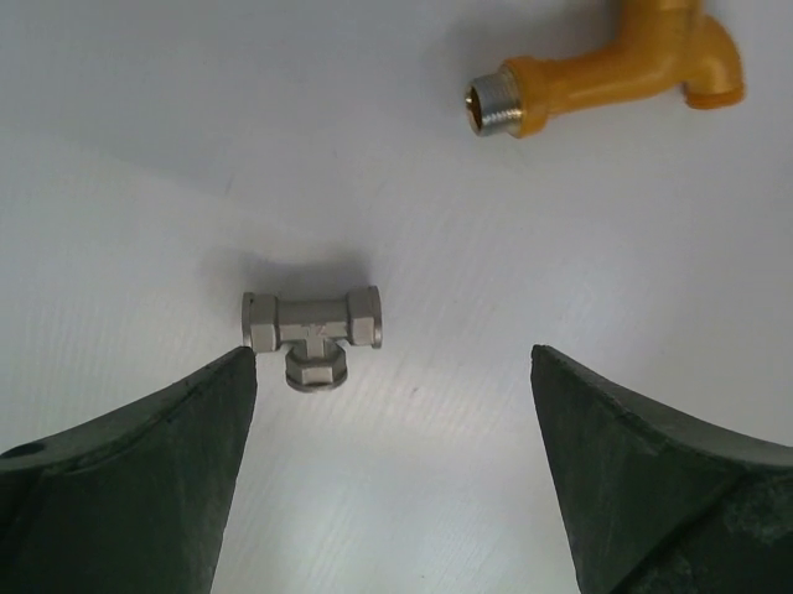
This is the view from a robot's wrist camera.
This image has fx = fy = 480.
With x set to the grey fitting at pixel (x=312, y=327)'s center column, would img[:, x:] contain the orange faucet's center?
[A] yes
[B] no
A
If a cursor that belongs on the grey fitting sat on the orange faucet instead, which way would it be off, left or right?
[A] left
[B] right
B
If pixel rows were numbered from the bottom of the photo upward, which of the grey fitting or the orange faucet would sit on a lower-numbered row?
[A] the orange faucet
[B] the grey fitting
B
